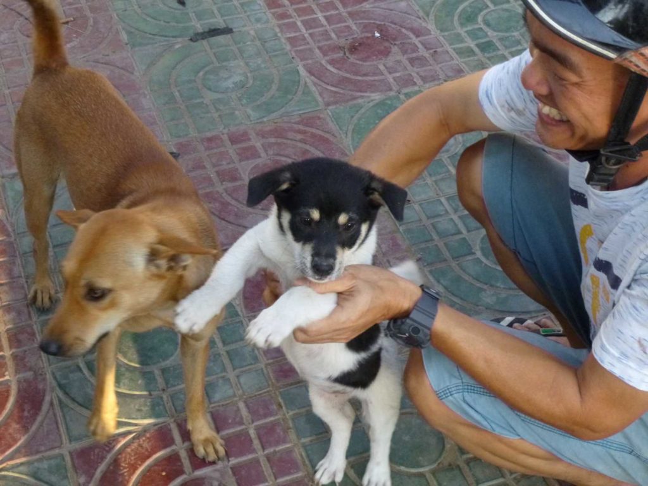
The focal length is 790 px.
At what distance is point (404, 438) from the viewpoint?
3199mm

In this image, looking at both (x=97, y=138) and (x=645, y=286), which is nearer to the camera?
(x=645, y=286)

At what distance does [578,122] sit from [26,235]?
2.70m

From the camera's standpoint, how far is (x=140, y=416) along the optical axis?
320 cm

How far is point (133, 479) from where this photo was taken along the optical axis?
300 centimetres

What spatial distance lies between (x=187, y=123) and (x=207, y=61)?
1.85 ft

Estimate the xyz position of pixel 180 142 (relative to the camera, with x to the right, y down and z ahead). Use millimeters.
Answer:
(-773, -541, 4270)

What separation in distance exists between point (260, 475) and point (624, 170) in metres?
1.73

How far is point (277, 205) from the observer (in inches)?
109

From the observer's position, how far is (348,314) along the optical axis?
2.50m

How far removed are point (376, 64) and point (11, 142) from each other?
2145 mm

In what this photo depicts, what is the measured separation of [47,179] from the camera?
3377 millimetres

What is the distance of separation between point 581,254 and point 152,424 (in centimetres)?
178

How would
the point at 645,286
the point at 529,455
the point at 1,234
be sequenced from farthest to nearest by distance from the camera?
the point at 1,234, the point at 529,455, the point at 645,286

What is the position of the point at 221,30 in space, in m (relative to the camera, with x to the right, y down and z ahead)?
(-0.64, -1.33, 4.93)

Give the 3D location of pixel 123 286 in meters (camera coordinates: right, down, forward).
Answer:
(-0.66, 0.14, 2.62)

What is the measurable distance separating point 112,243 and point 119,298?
19 centimetres

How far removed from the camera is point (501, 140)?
3121mm

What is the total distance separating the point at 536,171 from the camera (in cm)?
306

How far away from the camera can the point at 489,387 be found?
2.51 metres

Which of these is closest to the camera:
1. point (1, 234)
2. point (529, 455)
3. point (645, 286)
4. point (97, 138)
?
point (645, 286)

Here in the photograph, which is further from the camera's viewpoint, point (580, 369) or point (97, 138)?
point (97, 138)
